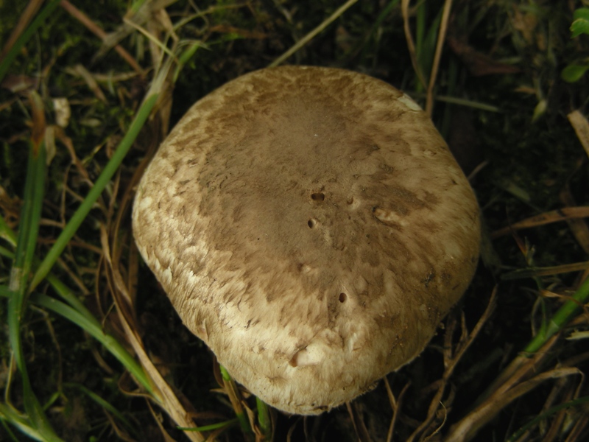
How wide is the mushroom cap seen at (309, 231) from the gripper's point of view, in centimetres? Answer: 8.2 cm
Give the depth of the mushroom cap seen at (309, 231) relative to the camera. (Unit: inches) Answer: 5.9 in
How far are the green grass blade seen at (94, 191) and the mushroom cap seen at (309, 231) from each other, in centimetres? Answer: 7.0 cm
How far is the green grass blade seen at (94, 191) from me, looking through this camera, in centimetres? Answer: 18.1 cm
